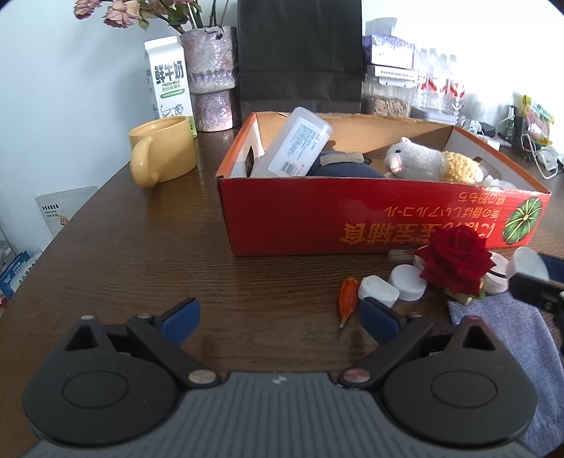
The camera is 145 mm above the table.
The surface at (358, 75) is 117 mm above the table.
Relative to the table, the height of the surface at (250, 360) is 0 mm.
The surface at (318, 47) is 176 mm above the table.
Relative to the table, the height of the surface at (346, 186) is 66 mm.
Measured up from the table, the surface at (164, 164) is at 28 mm.
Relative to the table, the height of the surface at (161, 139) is 63 mm.
